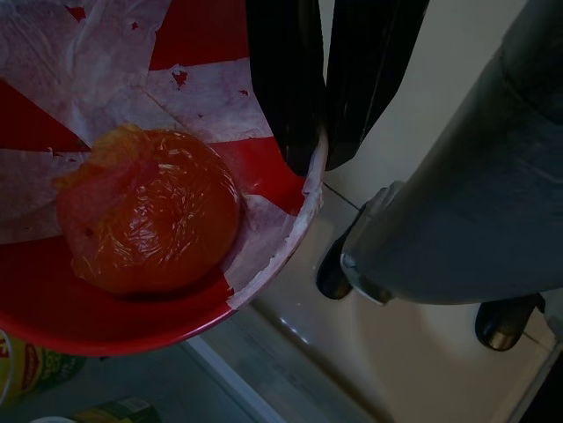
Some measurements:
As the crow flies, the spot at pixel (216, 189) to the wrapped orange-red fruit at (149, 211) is 2.7 cm.
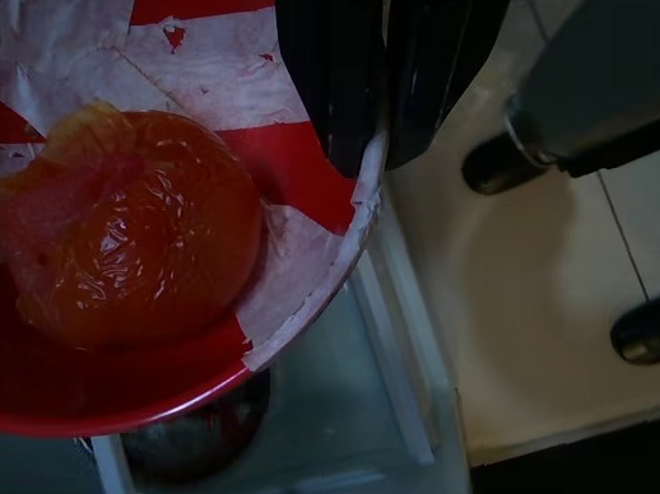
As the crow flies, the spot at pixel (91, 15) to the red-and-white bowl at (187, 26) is 3.0 cm.
